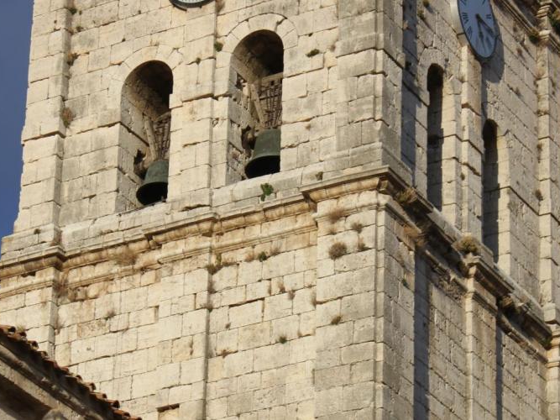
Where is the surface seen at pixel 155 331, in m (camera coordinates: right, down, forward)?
(-1.63, 1.59, 33.44)

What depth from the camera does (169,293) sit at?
110ft

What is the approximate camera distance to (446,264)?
33.7 meters

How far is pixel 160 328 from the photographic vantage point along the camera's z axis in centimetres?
3331

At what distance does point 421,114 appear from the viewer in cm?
3444

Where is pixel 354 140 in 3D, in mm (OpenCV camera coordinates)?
(965, -894, 32999)

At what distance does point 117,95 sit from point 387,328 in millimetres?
6324

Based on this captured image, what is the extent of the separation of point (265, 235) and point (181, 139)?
235 centimetres

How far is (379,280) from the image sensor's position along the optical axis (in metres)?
31.8

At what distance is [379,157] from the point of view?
1281 inches

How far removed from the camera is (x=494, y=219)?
119ft

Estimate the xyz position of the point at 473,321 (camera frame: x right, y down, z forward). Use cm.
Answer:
(256, 147, 3384)

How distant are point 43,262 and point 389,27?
5653mm

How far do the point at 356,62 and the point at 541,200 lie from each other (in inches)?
199

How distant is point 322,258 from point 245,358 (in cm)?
161

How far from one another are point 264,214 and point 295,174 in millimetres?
689

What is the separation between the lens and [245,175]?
1358 inches

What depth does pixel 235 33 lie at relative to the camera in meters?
35.1
